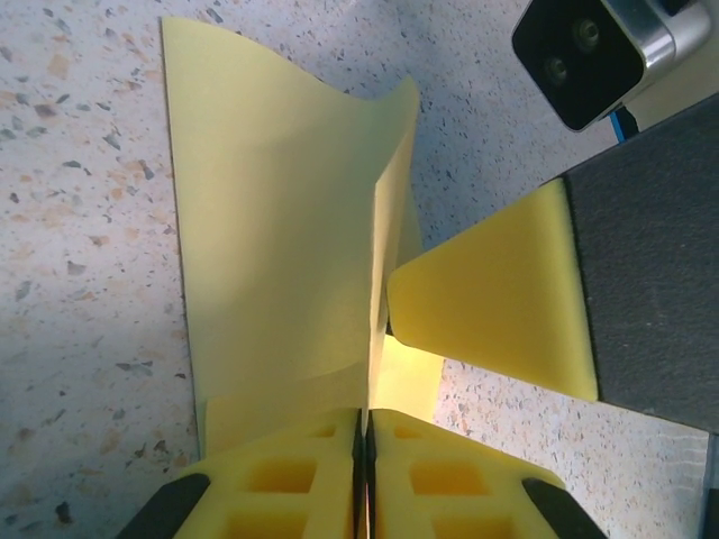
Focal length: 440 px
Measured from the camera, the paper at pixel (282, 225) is 4.8in away.
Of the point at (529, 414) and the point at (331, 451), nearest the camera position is the point at (331, 451).
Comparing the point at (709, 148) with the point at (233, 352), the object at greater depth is the point at (233, 352).
